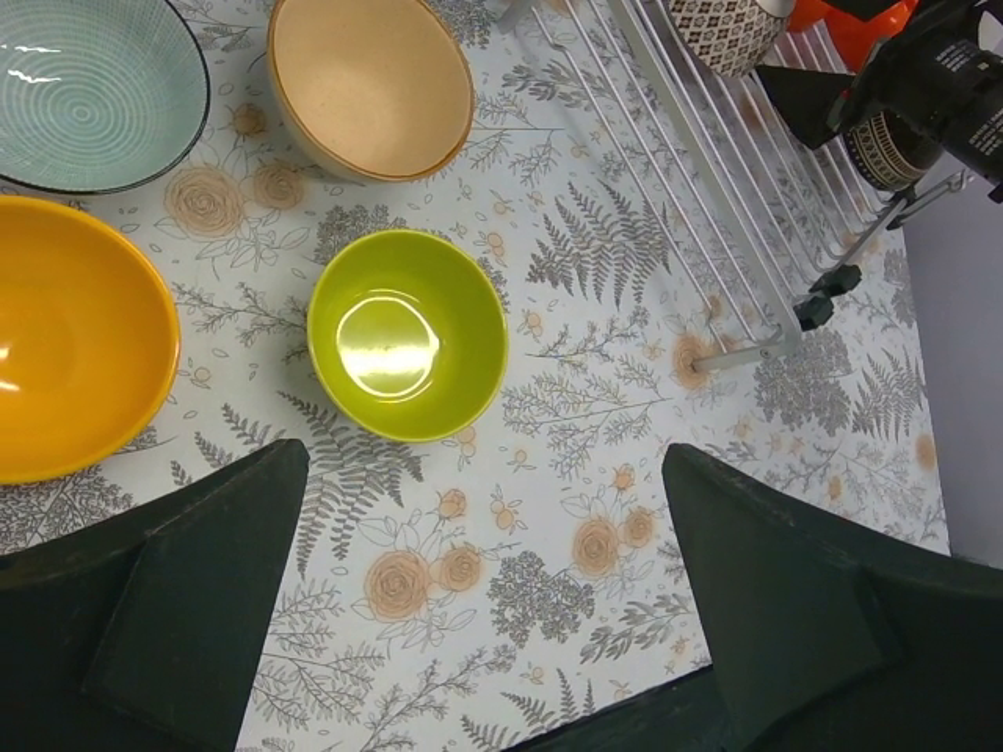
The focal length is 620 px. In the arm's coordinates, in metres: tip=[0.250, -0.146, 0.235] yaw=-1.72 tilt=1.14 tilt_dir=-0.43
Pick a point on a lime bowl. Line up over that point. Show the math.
Lime bowl: at (408, 334)
Spot straight below the gripper: (279, 474)
Gap right in the picture ≈ 0.066 m
Gap up in the picture ≈ 0.084 m
Picture right, in the arm's axes = (cos(yaw), sin(yaw)) = (cos(-1.72), sin(-1.72)) = (-0.149, -0.989)
Picture up, in the arm's axes = (-sin(yaw), cos(yaw)) = (0.989, -0.149)
Move = gap right · picture right + gap up · picture up = 0.066 · (-0.149, -0.989) + 0.084 · (0.989, -0.149) = (0.073, -0.078) m
Target = tip + move = (0.250, -0.146) + (0.073, -0.078) = (0.323, -0.224) m
Distance to move = √(0.073² + (-0.078)²) = 0.107 m
Lined up before the move (within 0.02 m)? 0.107 ≥ 0.02, so no
